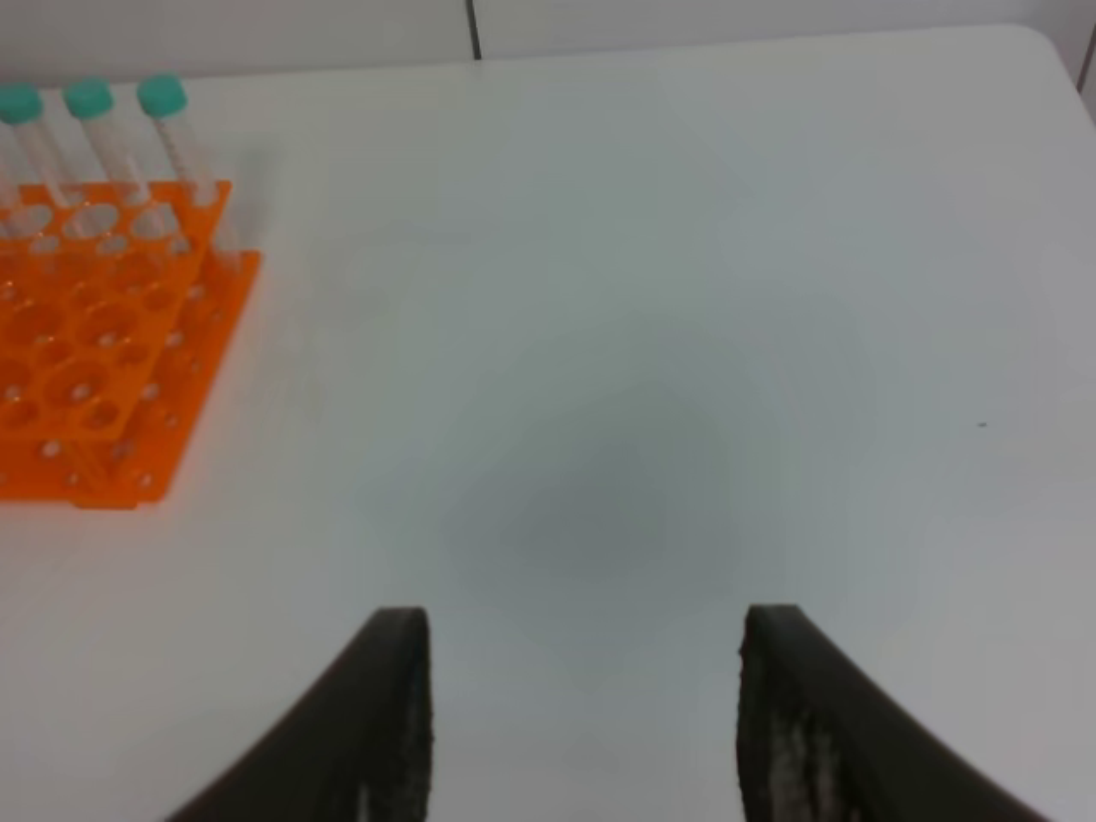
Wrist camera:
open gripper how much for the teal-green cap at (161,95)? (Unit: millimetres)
19 millimetres
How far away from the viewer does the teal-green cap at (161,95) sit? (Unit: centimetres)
46.9 centimetres
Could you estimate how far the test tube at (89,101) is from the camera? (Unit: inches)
18.6 inches
